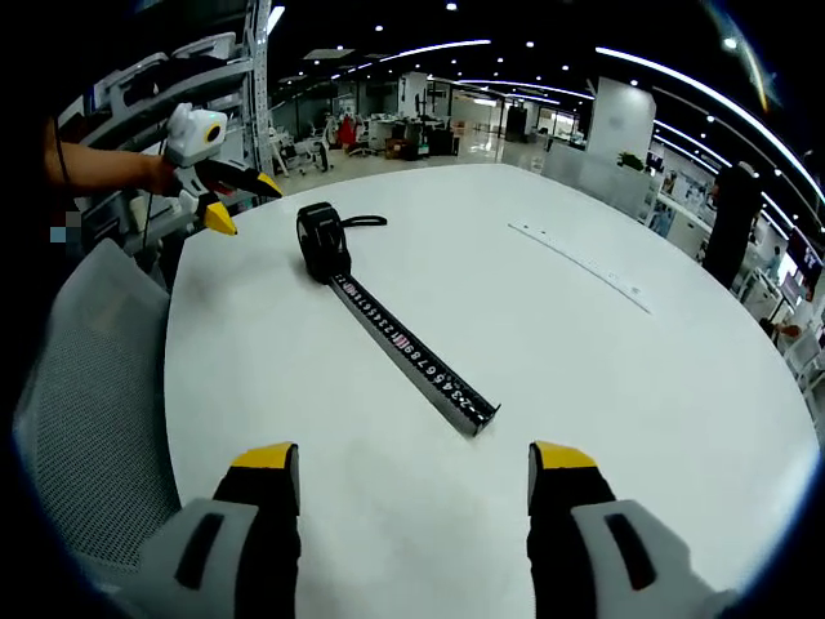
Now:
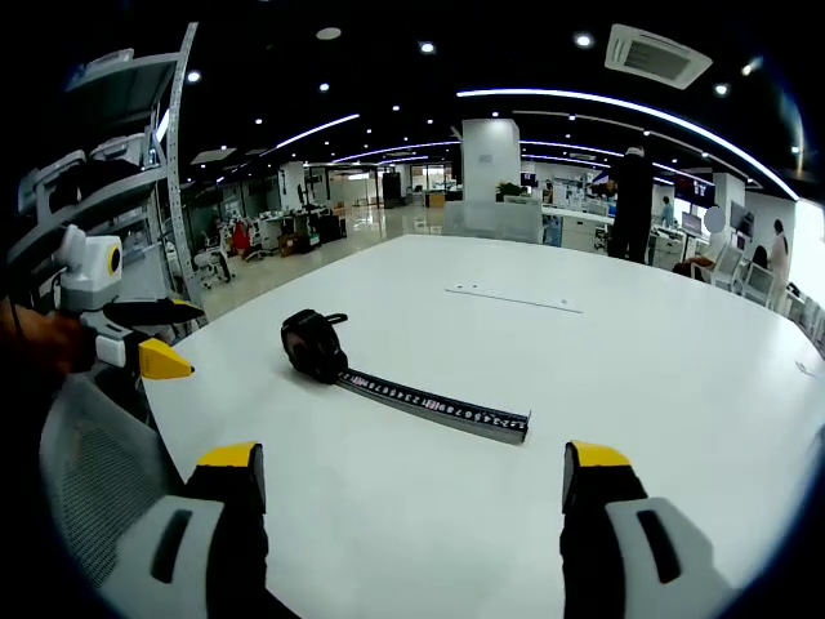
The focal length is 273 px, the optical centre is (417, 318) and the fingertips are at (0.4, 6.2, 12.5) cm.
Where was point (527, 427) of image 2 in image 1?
[488, 420]
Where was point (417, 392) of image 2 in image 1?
[394, 321]
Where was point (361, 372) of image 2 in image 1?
[356, 280]
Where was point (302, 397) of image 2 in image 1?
[291, 287]
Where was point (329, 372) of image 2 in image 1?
[324, 270]
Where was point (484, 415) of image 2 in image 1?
[447, 381]
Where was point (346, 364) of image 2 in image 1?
[348, 268]
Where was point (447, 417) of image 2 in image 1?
[408, 363]
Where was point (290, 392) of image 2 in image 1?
[285, 279]
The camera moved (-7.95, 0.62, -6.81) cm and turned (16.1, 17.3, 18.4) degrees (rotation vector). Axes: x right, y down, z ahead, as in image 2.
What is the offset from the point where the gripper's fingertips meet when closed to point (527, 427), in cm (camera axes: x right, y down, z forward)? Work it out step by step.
Same point in image 1: (488, 420)
Lens distortion: too large to triangulate
Estimated depth ≈ 23.3 cm
Right of the camera ≈ 10.6 cm
Down from the camera ≈ 10.5 cm
Offset = (right, down, depth) − fingertips = (10.6, 10.5, 23.3) − (0.4, 6.2, 12.5) = (10.2, 4.3, 10.8) cm
If I closed now, would that point be between the fingertips? no
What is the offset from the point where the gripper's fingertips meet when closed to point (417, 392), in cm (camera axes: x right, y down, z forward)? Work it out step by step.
Same point in image 1: (394, 321)
Lens distortion: small
With the camera's turn undone = (394, 321) rotated by (-16.1, -17.3, -18.4) degrees = (319, 425)
Parallax in x = 319 − 417 = -98 px
Pixels from centre = 319 − 417 = -98 px
Depth = (focal length × move right − pixels from centre × move ahead) ÷ parallax = (273 × (-7.95) − (-98) × (-6.81)) ÷ (-98) = (-2170.35 − 667.38) ÷ (-98) = -2837.73 ÷ (-98) = 29.0 cm
Right of the camera = (x − centre x) × depth ÷ focal length = (417 − 417) × 29.0 ÷ 273 = 0.0 cm
Down from the camera = (y − centre y) × depth ÷ focal length = (392 − 318) × 29.0 ÷ 273 = 7.9 cm
Offset = (right, down, depth) − fingertips = (0.0, 7.9, 29.0) − (0.4, 6.2, 12.5) = (-0.4, 1.7, 16.5) cm
If I closed now, would that point be between the fingertips? no
